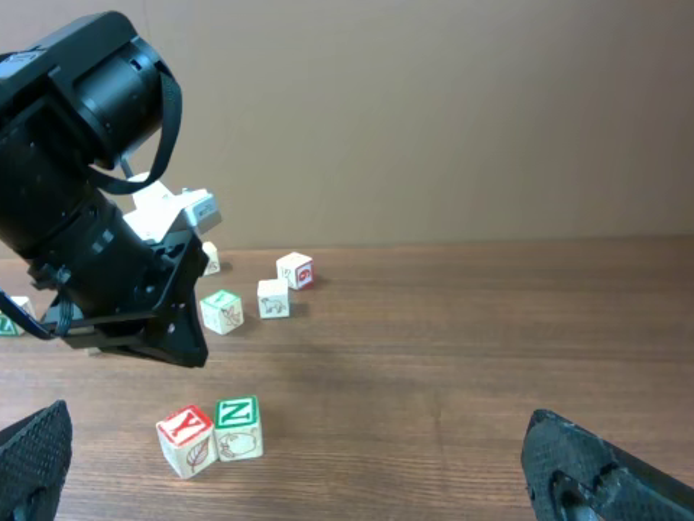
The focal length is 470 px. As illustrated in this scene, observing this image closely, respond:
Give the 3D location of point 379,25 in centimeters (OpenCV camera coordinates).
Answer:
(3.5, -26.6, 53.5)

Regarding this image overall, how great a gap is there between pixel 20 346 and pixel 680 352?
61.3cm

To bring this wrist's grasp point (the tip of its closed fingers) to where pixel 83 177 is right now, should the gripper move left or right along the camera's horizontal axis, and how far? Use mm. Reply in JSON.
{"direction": "left", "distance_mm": 131}

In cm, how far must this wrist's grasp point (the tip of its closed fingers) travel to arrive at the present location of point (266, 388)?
30.5

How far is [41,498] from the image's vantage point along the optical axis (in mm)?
79

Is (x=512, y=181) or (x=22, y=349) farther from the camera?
(x=512, y=181)

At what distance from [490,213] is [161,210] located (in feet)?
1.472

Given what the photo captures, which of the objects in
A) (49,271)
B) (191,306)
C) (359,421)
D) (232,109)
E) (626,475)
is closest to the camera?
(626,475)

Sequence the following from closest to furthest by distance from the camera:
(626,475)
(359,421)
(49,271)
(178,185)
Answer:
(626,475) < (49,271) < (359,421) < (178,185)

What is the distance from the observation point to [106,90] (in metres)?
0.232

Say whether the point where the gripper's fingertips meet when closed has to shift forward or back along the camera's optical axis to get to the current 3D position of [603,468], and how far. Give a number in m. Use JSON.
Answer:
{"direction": "back", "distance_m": 0.019}

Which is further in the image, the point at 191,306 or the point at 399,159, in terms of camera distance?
the point at 399,159

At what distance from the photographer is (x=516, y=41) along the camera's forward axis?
0.546 m

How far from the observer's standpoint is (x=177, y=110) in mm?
259

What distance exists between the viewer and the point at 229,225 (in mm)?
637

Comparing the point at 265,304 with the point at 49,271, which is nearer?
the point at 49,271

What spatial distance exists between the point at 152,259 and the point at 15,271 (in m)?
0.475

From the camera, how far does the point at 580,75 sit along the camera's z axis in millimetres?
564

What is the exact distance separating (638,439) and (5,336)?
0.575m

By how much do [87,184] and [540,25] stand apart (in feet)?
1.678

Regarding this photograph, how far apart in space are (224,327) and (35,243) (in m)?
0.245

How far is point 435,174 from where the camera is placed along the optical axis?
61.1 cm

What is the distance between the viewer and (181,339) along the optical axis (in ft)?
1.007

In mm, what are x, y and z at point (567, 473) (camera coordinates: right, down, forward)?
(37, 37, 84)

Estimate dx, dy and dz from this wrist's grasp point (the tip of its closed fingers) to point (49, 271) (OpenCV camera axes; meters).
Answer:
(-0.149, -0.029, 0.141)

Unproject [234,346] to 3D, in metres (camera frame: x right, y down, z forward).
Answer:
(-0.107, 0.082, 0.438)

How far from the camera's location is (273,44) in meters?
0.540
